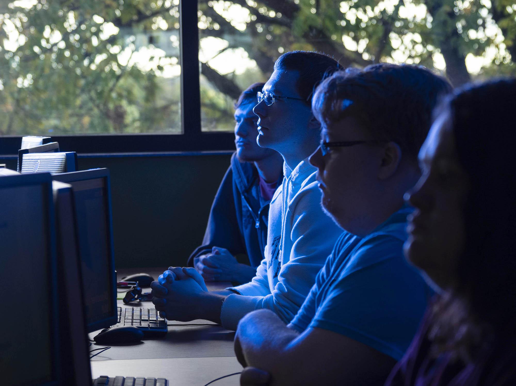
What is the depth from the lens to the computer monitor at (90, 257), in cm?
315.0
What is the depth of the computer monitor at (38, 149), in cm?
340.2
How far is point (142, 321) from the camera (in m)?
3.297
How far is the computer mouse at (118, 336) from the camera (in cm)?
316.9
